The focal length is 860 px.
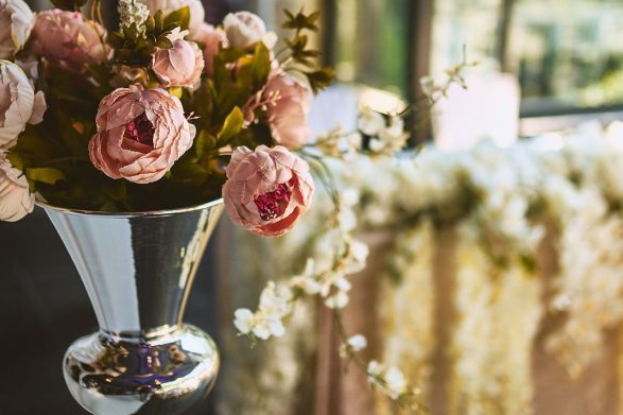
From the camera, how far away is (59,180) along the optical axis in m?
1.07

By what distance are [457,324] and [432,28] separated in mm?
3117

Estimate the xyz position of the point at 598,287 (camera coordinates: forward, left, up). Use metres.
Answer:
(2.48, -0.83, -0.23)

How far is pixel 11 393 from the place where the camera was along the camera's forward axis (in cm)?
300

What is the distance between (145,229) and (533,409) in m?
1.82

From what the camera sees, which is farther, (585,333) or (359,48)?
(359,48)

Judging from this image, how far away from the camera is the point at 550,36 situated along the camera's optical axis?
17.6ft

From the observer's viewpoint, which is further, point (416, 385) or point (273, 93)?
point (416, 385)

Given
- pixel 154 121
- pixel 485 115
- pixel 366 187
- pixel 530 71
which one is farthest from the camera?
pixel 530 71

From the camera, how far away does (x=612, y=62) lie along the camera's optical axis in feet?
18.1

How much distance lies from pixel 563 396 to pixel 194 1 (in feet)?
6.22

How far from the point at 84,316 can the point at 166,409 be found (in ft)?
8.32

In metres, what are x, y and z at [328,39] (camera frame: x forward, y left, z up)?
(6.02, -0.12, 1.18)

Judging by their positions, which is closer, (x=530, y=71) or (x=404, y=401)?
(x=404, y=401)

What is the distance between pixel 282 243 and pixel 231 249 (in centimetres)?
28

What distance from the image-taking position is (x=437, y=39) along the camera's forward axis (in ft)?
17.1

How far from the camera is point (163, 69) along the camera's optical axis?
1004 mm

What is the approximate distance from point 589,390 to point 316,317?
38.0 inches

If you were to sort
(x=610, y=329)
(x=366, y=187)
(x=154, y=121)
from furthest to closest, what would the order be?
1. (x=610, y=329)
2. (x=366, y=187)
3. (x=154, y=121)

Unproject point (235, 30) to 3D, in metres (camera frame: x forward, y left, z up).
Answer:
(1.18, 0.10, 0.24)

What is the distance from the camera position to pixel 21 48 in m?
1.10

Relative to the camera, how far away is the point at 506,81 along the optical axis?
3.42 m

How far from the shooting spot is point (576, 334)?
2.51 meters
